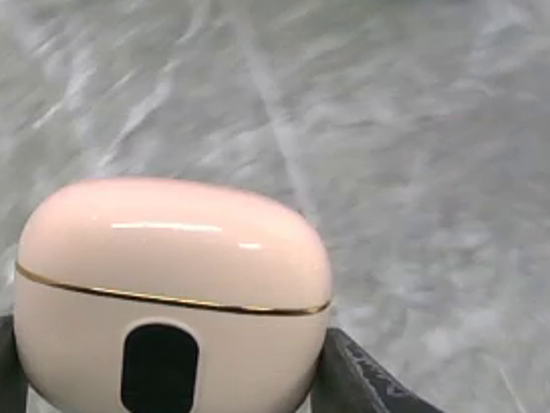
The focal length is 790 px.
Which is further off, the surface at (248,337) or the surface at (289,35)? the surface at (289,35)
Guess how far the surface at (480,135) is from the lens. 47.6 centimetres
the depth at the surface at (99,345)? 12.7 centimetres
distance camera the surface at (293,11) 47.9 centimetres
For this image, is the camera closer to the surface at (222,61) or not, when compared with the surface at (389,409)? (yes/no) no
